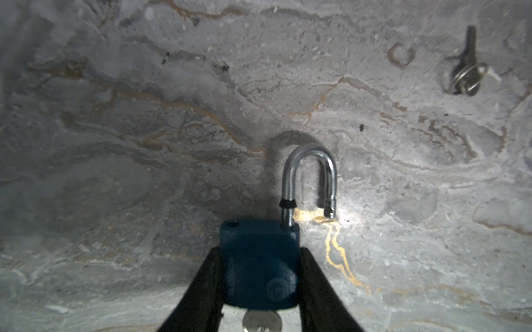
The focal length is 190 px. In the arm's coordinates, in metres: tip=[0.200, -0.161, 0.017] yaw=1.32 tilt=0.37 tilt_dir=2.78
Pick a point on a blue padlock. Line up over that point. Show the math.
Blue padlock: at (259, 243)
Going straight down, the gripper lands at: (259, 262)
Gap right in the picture ~ -0.001 m
Gap up in the picture ~ 0.015 m
Picture right, in the arm's axes = (cos(yaw), sin(yaw)) = (cos(1.32), sin(1.32)) = (0.248, 0.969)
Picture up, in the arm's axes = (-sin(yaw), cos(yaw)) = (-0.969, 0.248)
Move = gap right * picture right + gap up * picture up = -0.001 * (0.248, 0.969) + 0.015 * (-0.969, 0.248) = (-0.015, 0.003) m
Goal = tip + move = (0.200, -0.161) + (-0.015, 0.003) = (0.185, -0.158) m
Length of the move = sqrt((-0.015)**2 + 0.003**2) = 0.015 m
Lined up already (within 0.02 m)? 0.015 < 0.02, so yes
